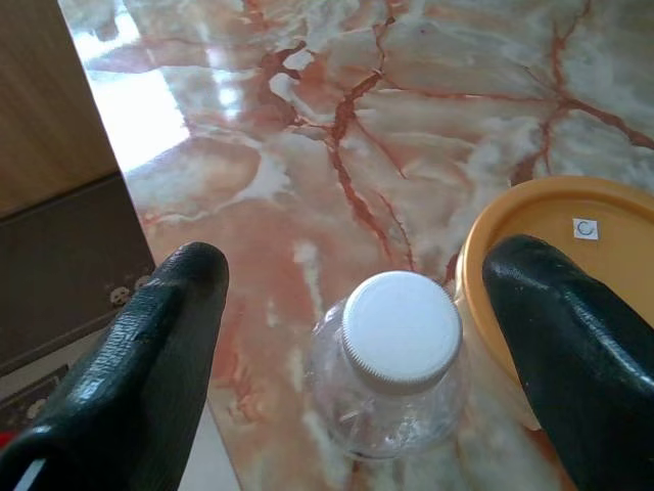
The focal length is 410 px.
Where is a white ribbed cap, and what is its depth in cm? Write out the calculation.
Location: (401, 319)
Endpoints: (402, 271), (402, 393)
Span in the image = 393 - 271 = 122 px
True span: about 2.9 cm
Depth = focal length * true span / span in the image = 410 * 2.9 / 122 = 9.7 cm
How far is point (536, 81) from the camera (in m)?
0.338
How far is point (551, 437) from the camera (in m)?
0.075
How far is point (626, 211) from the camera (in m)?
0.203
